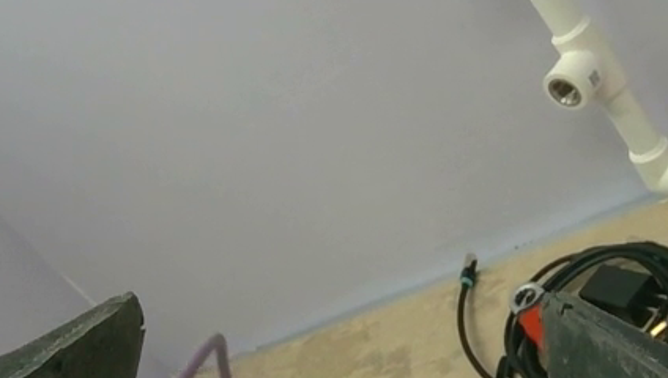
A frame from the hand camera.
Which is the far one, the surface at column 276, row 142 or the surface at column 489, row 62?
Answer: The surface at column 276, row 142.
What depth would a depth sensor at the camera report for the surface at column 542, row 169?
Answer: ~636 mm.
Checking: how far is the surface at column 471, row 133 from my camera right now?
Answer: ~638 mm.
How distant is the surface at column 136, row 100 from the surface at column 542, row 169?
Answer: ~422 mm.
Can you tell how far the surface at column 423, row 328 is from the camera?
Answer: ~668 mm.
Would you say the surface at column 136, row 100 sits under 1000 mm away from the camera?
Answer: Yep.
